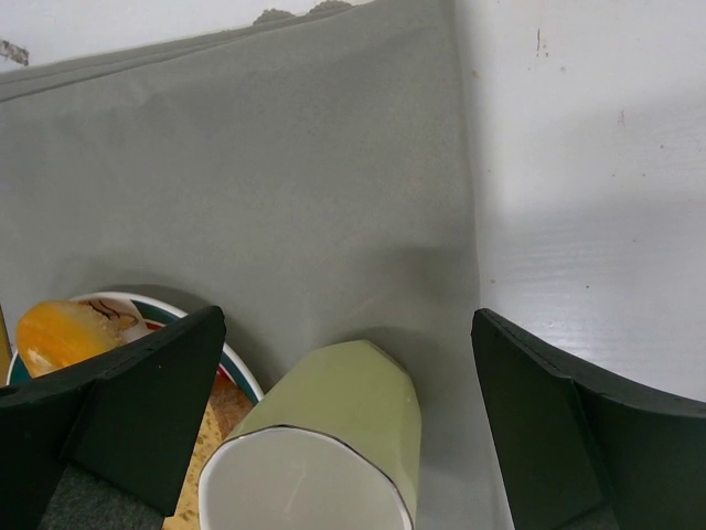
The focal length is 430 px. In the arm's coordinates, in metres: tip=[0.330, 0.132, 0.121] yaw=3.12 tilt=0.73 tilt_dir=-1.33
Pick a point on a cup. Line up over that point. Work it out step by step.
Cup: at (322, 457)
Where the gripper would land: (392, 267)
Error right in the image ≈ -0.007 m
Error up in the image ≈ -0.049 m
Image right, in the arm's axes = (cos(yaw), sin(yaw)) = (cos(3.12), sin(3.12)) = (-1.000, 0.022)
Image up, in the arm's axes = (-sin(yaw), cos(yaw)) = (-0.022, -1.000)
Move = error right × image right + error up × image up = -0.007 × (-1.000, 0.022) + (-0.049) × (-0.022, -1.000) = (0.008, 0.049) m
Goal = tip + move = (0.330, 0.132) + (0.008, 0.049) = (0.338, 0.181) m
Length of the move = √(0.008² + 0.049²) = 0.050 m
Already lined up (within 0.02 m)? 0.050 ≥ 0.02, so no
